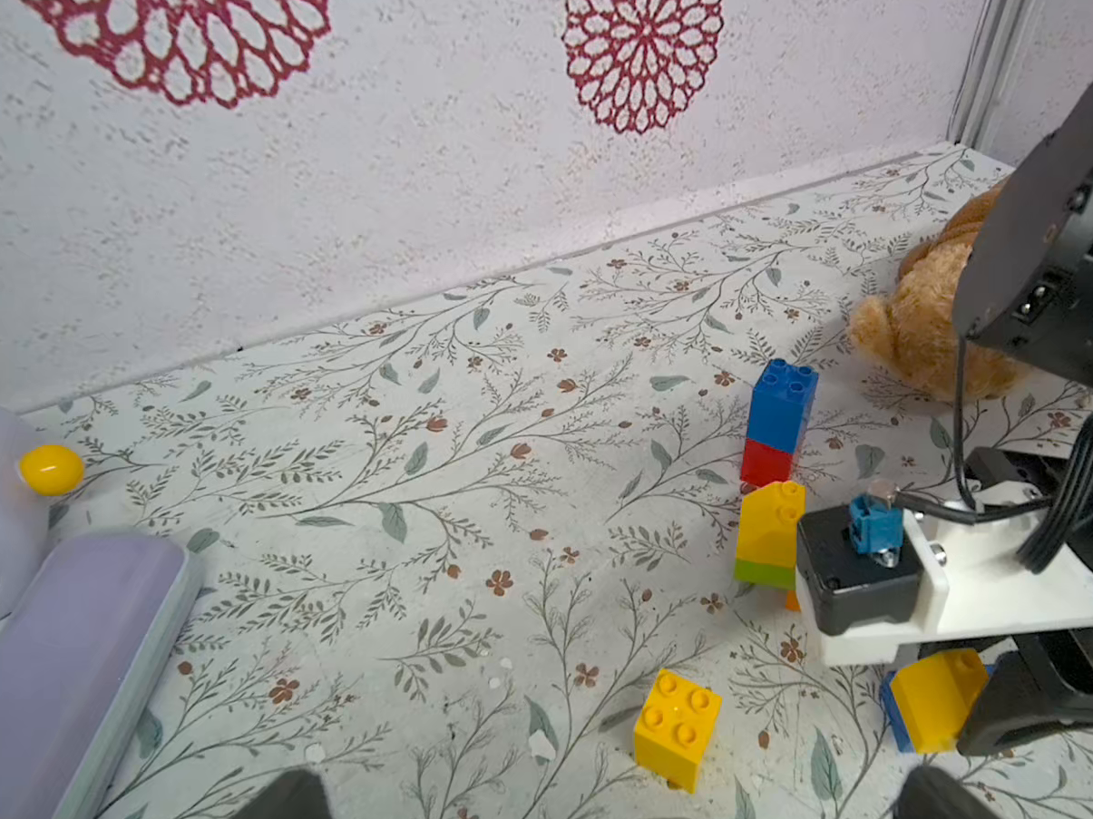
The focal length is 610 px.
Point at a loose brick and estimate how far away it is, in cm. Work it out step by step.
Location: (675, 726)
Opposite edges: (659, 776), (689, 680)
Apparent span = sqrt((689 - 659)^2 + (776 - 680)^2) = 101 px
Physical span ≈ 4.5 cm
Distance from the camera = focal length * physical span / apparent span = 610 * 4.5 / 101 = 27.2 cm
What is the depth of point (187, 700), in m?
0.329
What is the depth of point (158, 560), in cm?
34.2
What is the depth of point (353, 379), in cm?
49.7
